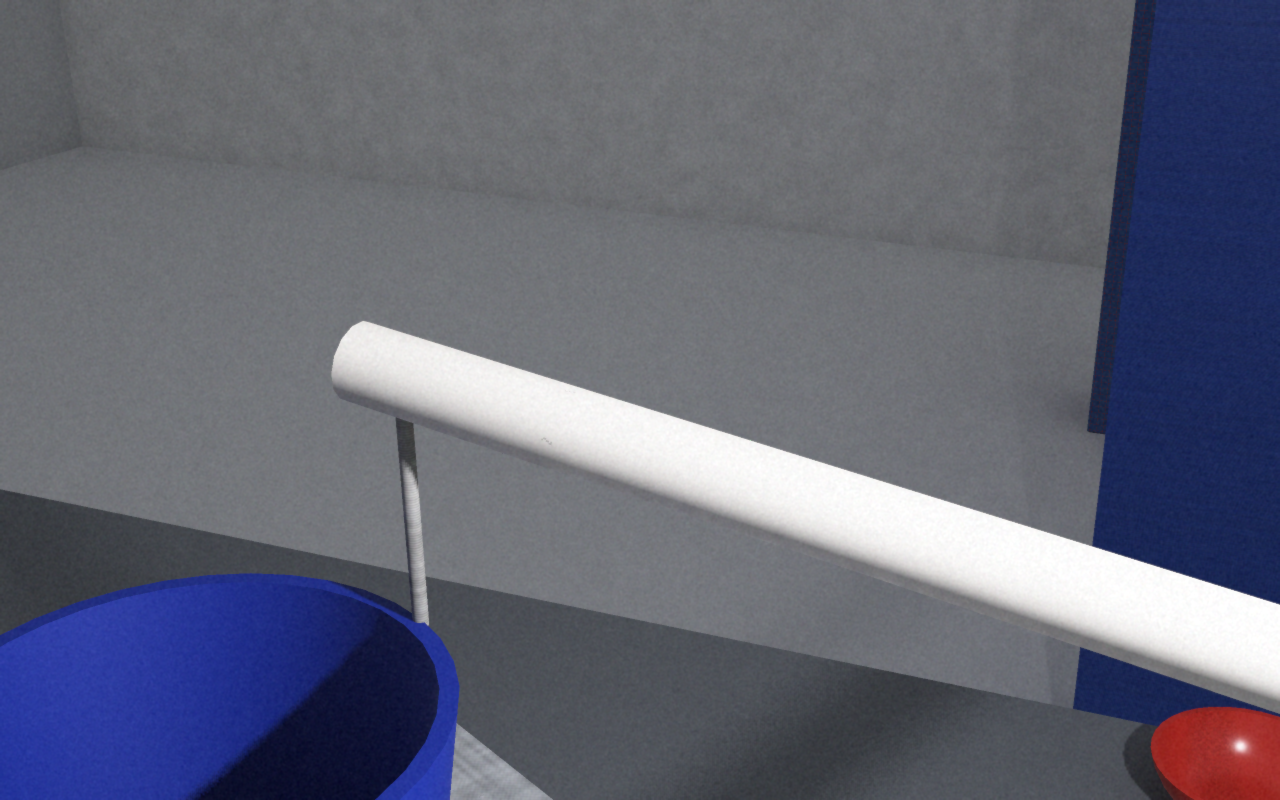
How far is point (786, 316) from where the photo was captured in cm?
326.8

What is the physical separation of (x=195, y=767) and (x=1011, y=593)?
0.15 meters

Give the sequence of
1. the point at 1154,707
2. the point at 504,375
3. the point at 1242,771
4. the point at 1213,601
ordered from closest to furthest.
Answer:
the point at 1213,601 < the point at 504,375 < the point at 1242,771 < the point at 1154,707

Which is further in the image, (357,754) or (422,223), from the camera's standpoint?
(422,223)

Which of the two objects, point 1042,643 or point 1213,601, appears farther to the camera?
point 1042,643

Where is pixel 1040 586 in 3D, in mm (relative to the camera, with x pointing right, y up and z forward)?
(49, -23, 184)

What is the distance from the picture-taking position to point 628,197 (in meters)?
4.04

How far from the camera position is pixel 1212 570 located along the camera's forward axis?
1.58 m

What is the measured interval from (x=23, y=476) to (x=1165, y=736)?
229.8 centimetres

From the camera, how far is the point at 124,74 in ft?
15.28

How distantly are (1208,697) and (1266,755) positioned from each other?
1021 millimetres

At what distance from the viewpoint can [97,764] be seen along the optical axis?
25.2cm

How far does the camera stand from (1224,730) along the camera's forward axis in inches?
27.20

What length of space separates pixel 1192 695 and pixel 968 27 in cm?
219.8

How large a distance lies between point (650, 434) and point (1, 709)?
0.12 m

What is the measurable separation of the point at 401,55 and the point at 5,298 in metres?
1.31

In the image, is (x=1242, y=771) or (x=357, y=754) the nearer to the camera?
(x=357, y=754)

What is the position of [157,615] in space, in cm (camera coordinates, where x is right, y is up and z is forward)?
(-8.1, -3.6, 25.3)

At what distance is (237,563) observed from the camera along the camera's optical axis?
88.7cm

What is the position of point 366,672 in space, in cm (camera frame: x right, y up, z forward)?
(-4.6, -4.5, 25.0)

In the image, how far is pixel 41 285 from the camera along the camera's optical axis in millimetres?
3534

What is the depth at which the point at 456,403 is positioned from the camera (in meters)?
0.21

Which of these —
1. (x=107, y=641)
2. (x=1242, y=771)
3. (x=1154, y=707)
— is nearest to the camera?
(x=107, y=641)
